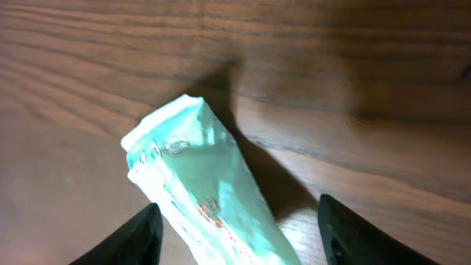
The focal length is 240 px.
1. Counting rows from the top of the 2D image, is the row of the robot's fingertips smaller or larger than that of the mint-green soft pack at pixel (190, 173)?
larger
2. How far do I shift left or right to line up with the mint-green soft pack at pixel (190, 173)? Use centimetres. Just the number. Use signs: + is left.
+2.2
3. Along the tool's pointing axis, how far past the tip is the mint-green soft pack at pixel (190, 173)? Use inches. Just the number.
1.1
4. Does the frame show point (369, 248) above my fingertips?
no
